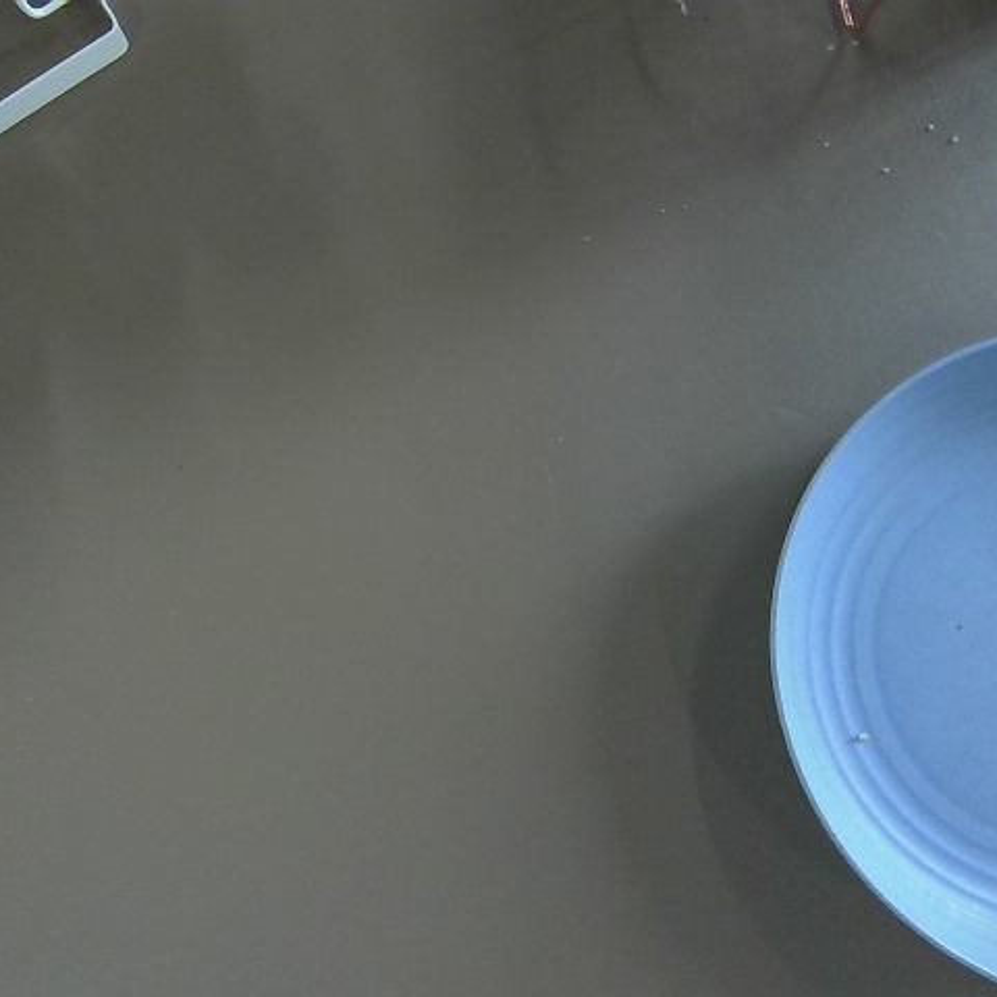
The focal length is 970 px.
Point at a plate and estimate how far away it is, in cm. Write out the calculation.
Location: (910, 586)
Endpoints: (909, 379), (909, 923)
Size in the image = 923 − 379 = 544 px
Real size ≈ 18.1 cm
Distance from the camera = focal length × real size / size in the image = 970 × 18.1 / 544 = 32.3 cm
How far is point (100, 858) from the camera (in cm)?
35.4
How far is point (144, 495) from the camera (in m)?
0.373
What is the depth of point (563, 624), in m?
0.357
